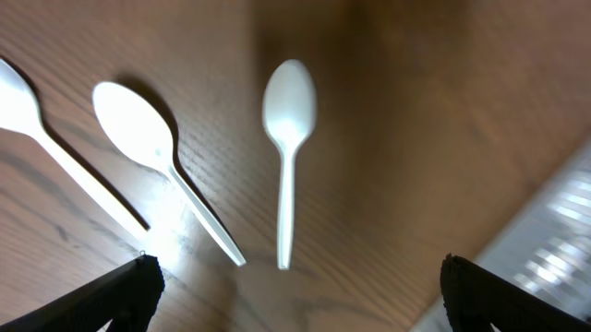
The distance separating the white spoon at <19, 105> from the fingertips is 8.6 inches.
